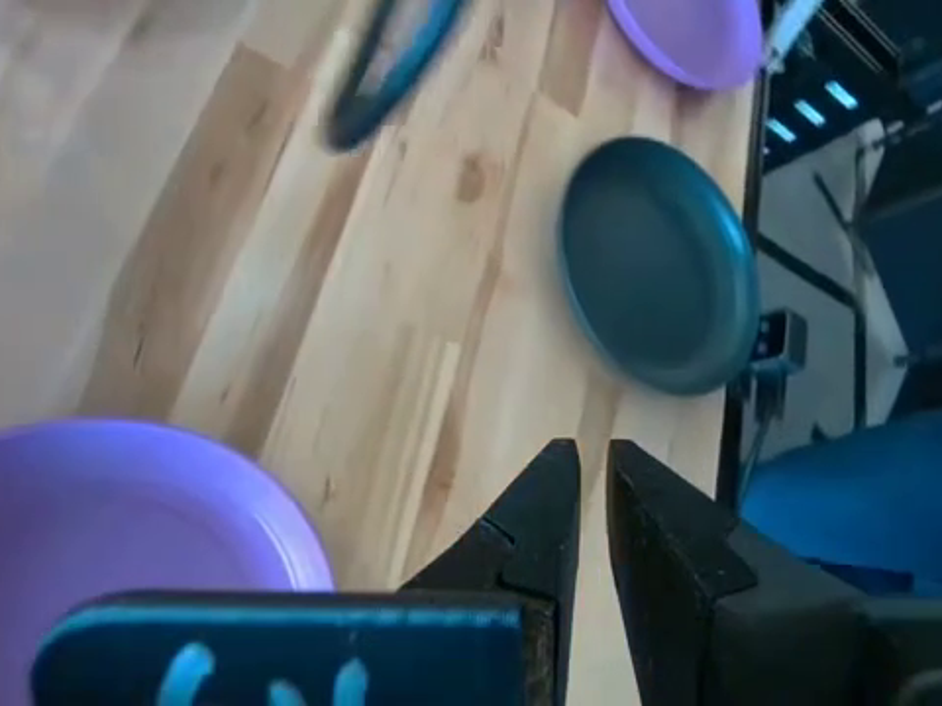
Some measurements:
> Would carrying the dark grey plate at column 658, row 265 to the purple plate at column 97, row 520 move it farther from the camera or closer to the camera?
closer
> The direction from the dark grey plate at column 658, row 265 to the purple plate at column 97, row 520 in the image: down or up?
down
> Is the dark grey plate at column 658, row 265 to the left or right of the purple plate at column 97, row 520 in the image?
right
